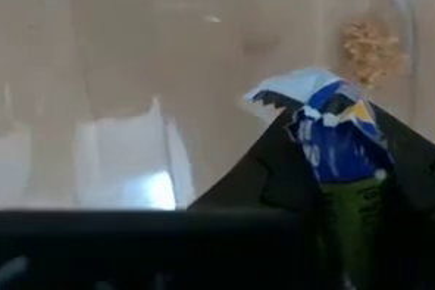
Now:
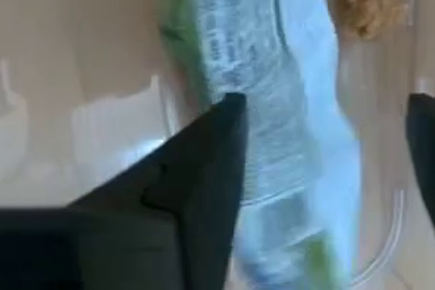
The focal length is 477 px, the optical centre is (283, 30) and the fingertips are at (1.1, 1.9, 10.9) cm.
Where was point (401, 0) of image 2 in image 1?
[401, 50]
